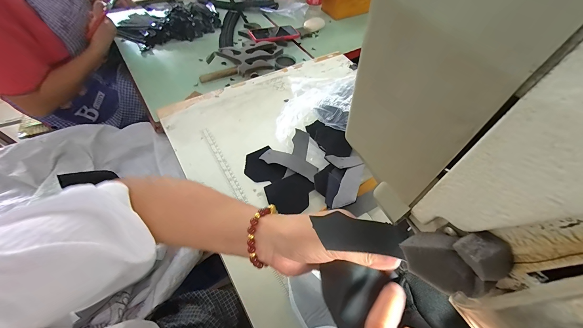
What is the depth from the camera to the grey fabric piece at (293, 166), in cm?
51.6
